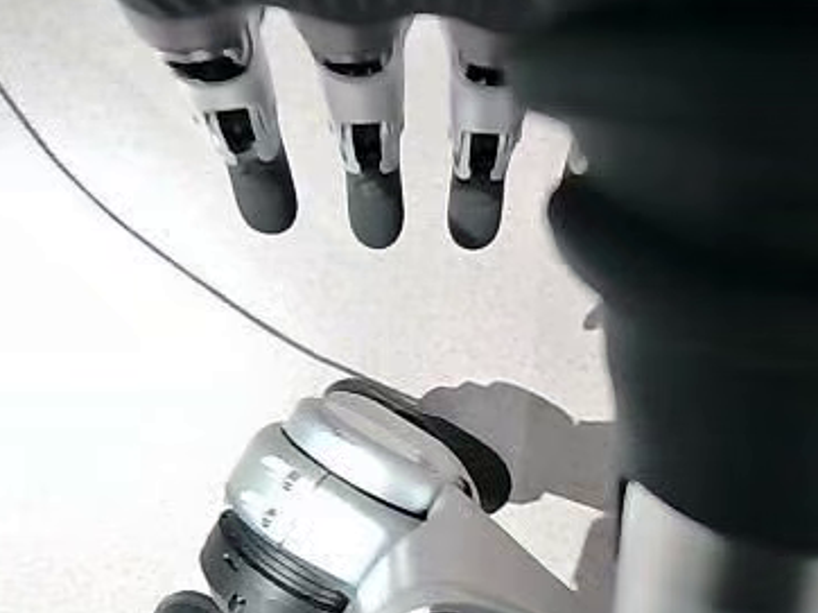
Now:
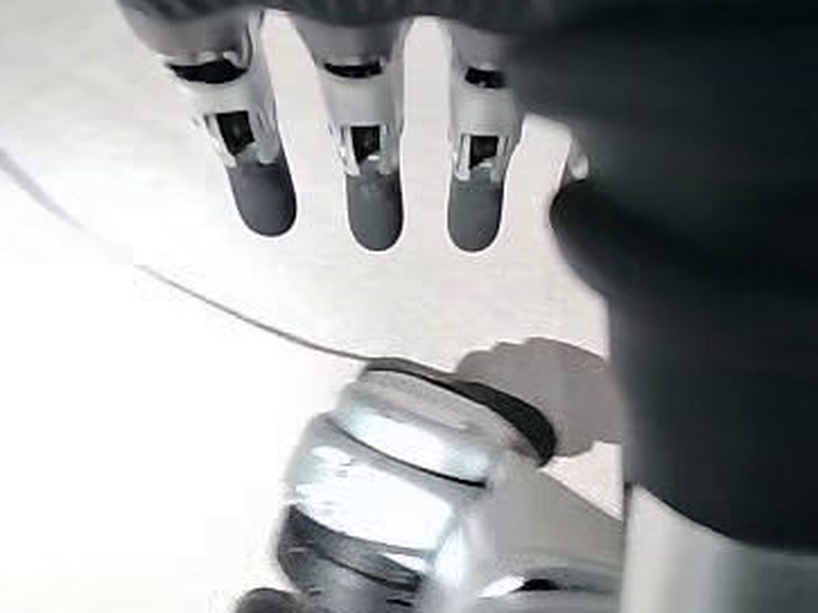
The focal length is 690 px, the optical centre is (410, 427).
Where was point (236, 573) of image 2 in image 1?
[170, 571]
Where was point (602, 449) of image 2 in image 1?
[549, 500]
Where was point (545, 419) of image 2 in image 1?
[500, 463]
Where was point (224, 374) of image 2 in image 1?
[194, 370]
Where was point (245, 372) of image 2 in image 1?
[214, 371]
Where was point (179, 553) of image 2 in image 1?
[116, 542]
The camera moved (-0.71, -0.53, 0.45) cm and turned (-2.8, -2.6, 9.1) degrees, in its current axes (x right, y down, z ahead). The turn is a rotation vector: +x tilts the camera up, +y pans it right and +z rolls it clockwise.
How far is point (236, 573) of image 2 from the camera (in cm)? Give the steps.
Same point in image 1: (170, 571)
Lens distortion: small
Corrected for the turn = (170, 571) rotated by (2.8, 2.6, -9.1) degrees = (229, 567)
Parallax in x = 229 - 236 = -7 px, too small to triangulate
Depth by eye ~ 66.2 cm
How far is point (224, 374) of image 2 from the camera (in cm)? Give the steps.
Same point in image 1: (194, 370)
Lens distortion: small
Corrected for the turn = (194, 370) rotated by (2.8, 2.6, -9.1) degrees = (218, 369)
Parallax in x = 218 - 224 = -6 px, too small to triangulate
Depth by eye ~ 65.1 cm
